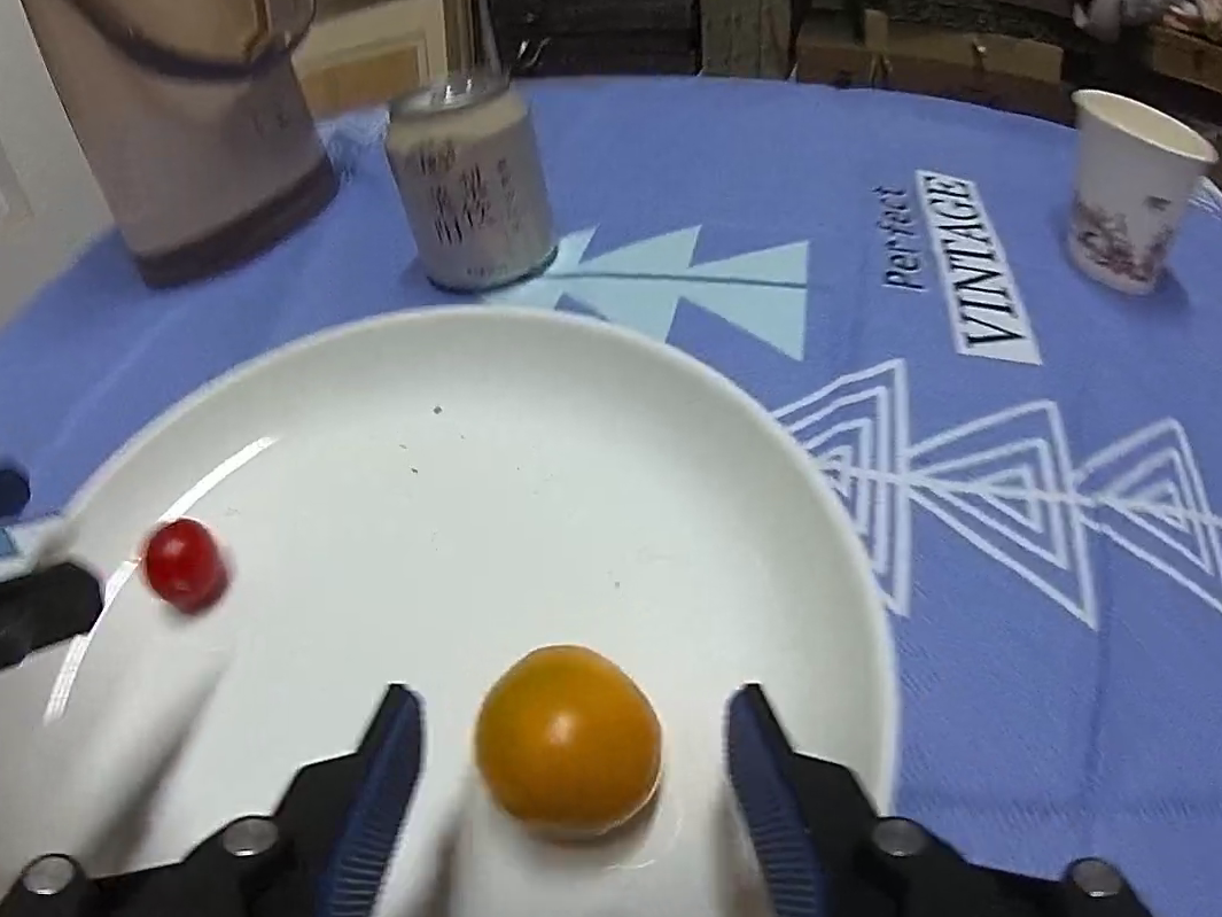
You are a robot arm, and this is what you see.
Looking at the red tomato seen at (x=184, y=566) and the orange fruit seen at (x=567, y=737), which would be longer if you measured them in real life? orange fruit
Someone wants to drag the orange fruit seen at (x=567, y=737) to the red tomato seen at (x=184, y=566). Do they drag it right or left in the picture? left
With the red tomato seen at (x=184, y=566) as reference, answer right or left: where is the white oval plate seen at (x=433, y=494) in the image? right
Measured from the camera, is the orange fruit seen at (x=567, y=737) closer or farther than the red tomato seen at (x=184, y=566)? closer
Judging by the image, which way, down or up, should the white oval plate seen at (x=433, y=494) go to reach the orange fruit seen at (x=567, y=737)? down
The orange fruit seen at (x=567, y=737) is fixed in place. Closer to the camera or farther from it: which way does the white oval plate seen at (x=433, y=494) have to go to reach it? closer
